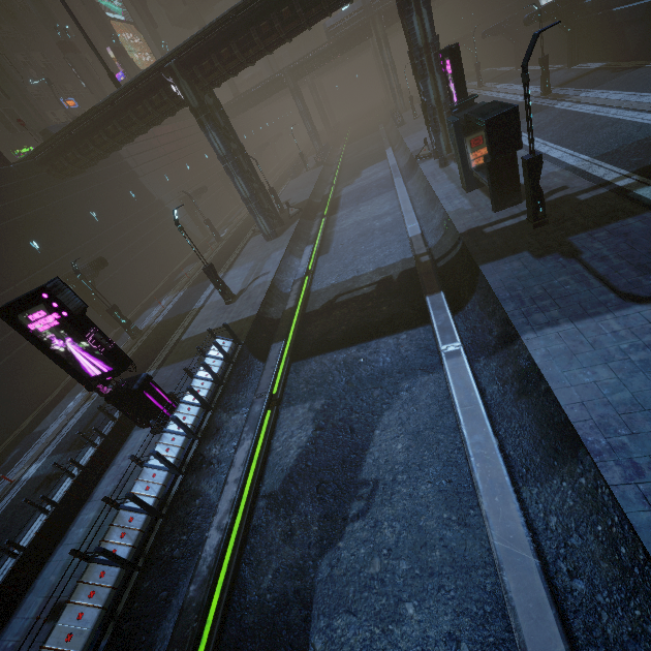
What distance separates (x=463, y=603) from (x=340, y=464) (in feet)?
13.2

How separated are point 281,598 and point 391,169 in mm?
29367

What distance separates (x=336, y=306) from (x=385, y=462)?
341 inches

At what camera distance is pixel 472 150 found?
15.8 metres

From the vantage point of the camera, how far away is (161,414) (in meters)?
11.4

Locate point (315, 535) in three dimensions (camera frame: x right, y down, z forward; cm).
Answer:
(-23, 506, 798)

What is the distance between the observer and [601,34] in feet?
79.0

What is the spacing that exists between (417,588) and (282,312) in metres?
12.1

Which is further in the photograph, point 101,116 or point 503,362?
point 101,116

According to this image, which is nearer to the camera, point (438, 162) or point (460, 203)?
point (460, 203)

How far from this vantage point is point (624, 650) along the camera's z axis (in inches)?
183

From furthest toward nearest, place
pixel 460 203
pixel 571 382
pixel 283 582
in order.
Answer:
pixel 460 203, pixel 283 582, pixel 571 382

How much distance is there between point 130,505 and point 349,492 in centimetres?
593

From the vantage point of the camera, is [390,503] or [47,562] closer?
[390,503]

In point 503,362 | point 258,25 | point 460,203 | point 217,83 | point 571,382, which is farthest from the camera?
point 217,83

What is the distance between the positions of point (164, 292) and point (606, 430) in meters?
28.7

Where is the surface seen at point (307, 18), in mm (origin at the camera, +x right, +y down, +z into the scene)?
(-975, -16747, 17969)

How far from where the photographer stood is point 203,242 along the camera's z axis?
37.8m

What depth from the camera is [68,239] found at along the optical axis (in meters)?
24.3

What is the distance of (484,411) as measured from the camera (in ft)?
25.5

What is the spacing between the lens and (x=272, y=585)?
7538mm

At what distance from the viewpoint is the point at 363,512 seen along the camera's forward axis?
7924mm

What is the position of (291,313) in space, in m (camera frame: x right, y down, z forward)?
(-1.59, -0.56, 15.75)
